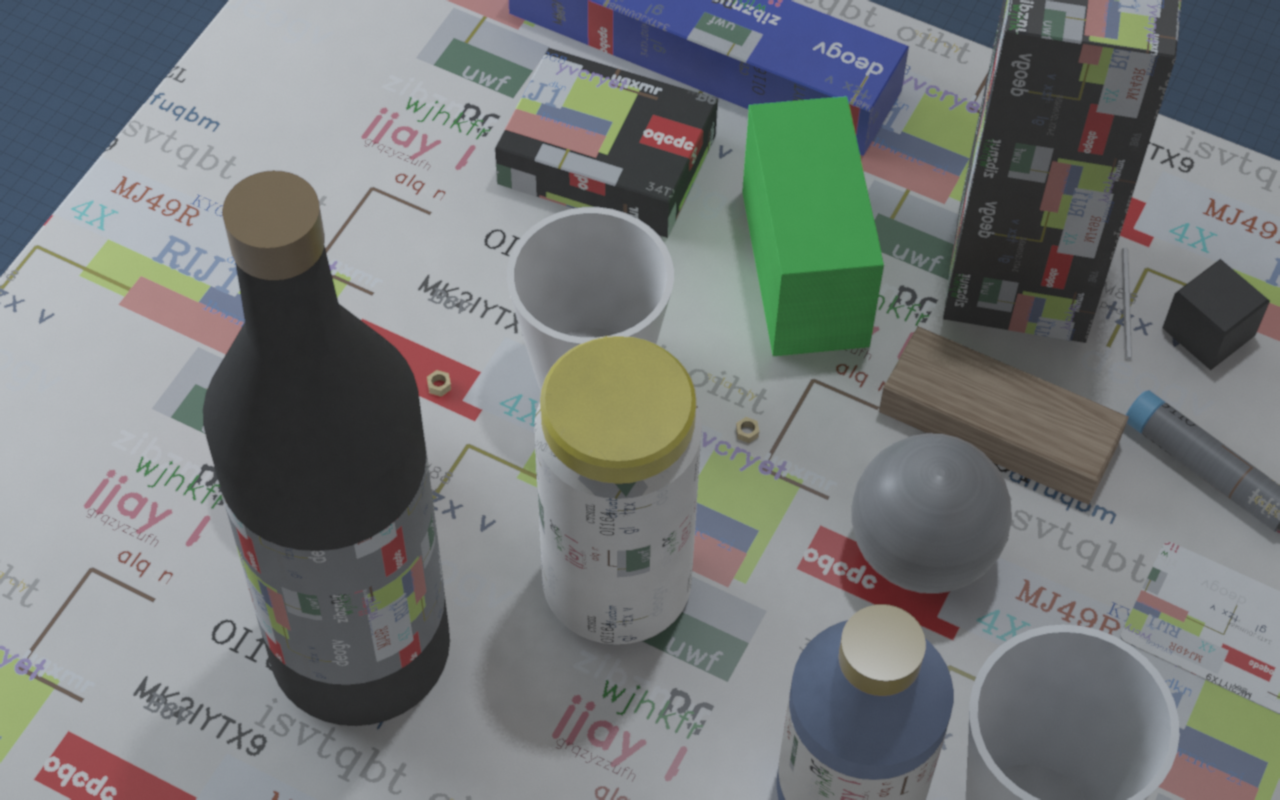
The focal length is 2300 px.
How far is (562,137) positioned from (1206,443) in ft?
1.06

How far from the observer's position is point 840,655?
2.718ft

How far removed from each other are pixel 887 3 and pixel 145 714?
1.28m

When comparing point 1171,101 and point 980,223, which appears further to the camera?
point 1171,101

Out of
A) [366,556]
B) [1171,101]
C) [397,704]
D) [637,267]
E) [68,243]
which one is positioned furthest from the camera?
[1171,101]

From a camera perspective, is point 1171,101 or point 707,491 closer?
point 707,491

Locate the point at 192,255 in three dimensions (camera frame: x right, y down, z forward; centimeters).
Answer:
(-20.8, -6.7, 107.2)

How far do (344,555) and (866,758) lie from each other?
8.01 inches

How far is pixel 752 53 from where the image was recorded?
1.10m

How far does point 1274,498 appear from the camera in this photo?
988 millimetres

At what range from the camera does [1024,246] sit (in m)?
1.00

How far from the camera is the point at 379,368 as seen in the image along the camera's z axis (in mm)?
785

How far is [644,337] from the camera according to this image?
0.97 meters

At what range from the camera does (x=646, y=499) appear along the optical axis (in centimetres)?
86.1

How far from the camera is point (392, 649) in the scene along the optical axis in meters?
0.90

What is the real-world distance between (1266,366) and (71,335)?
0.54 m

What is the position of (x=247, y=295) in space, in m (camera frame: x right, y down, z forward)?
(-0.125, -0.033, 0.733)
